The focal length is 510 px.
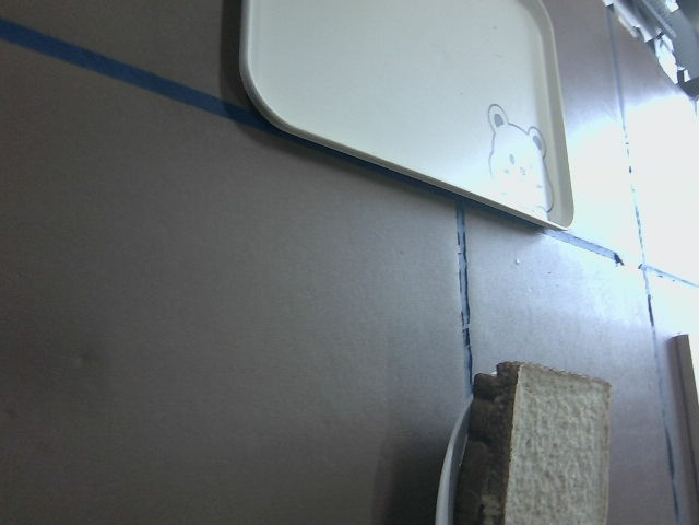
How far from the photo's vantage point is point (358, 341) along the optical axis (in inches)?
11.76

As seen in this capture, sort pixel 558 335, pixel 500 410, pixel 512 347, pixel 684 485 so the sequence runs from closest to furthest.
pixel 500 410, pixel 512 347, pixel 558 335, pixel 684 485

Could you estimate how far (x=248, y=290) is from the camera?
0.838 feet

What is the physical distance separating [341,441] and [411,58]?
28.3cm

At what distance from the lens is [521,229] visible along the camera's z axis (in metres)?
0.455

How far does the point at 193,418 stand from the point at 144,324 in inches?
1.84

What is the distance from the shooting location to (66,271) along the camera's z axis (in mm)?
202

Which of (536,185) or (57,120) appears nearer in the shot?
(57,120)

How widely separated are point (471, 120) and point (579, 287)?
0.210 meters

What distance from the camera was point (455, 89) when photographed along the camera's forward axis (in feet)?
1.390

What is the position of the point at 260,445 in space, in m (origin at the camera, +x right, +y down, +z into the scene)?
(-0.043, 0.086, 0.244)

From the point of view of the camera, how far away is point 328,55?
327mm

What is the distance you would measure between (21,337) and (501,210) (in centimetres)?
36.3

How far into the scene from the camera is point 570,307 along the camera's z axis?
1.612 ft

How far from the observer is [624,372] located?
1.811 ft

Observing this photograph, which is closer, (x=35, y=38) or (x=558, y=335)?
(x=35, y=38)

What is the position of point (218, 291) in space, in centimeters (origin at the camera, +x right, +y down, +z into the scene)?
(-6.3, 1.2, 24.5)

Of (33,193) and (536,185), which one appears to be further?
(536,185)

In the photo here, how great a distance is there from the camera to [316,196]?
29.8 cm

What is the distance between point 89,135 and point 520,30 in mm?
468

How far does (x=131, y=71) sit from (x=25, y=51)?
0.043 m

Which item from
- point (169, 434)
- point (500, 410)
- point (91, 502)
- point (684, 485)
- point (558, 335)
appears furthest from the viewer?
point (684, 485)

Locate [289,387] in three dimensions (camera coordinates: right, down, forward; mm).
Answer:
(-31, 63, 261)
